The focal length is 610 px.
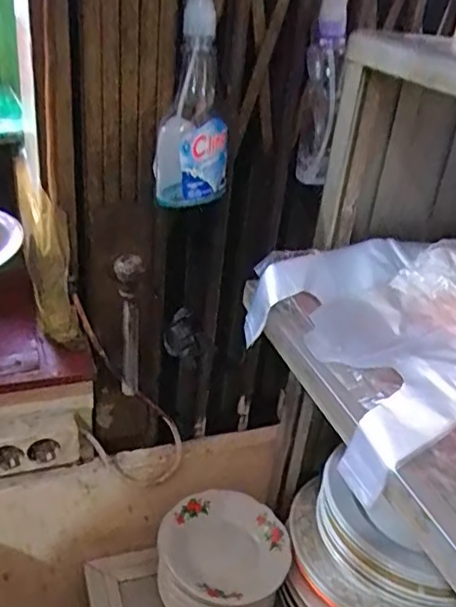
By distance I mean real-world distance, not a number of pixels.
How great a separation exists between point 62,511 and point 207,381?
248mm

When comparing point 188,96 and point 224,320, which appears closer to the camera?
point 188,96

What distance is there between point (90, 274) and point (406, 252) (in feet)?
1.081

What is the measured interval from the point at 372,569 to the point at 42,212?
1.745 feet

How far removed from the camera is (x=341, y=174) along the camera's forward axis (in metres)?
0.590

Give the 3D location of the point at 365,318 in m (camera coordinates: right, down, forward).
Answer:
(0.119, 0.013, 0.533)

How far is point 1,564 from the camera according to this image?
753 millimetres

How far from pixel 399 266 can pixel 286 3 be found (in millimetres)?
285

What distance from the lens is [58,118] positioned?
0.551m

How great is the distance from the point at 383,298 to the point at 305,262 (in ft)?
0.278

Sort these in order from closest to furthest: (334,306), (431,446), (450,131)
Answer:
(431,446) → (334,306) → (450,131)

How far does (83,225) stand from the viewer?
24.73 inches

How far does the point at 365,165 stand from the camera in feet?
1.967

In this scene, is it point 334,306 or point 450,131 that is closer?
point 334,306

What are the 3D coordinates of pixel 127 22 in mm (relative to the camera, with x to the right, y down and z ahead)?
(-91, -252, 554)

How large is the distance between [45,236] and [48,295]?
0.073 metres

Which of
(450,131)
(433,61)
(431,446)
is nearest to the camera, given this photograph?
(431,446)

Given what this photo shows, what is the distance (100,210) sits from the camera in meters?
0.624

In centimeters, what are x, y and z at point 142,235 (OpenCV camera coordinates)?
(-9.1, -7.1, 64.6)

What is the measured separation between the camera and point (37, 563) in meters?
0.782

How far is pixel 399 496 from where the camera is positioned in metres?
0.405

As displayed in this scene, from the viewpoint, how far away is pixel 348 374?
0.484 m

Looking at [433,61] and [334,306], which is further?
[334,306]
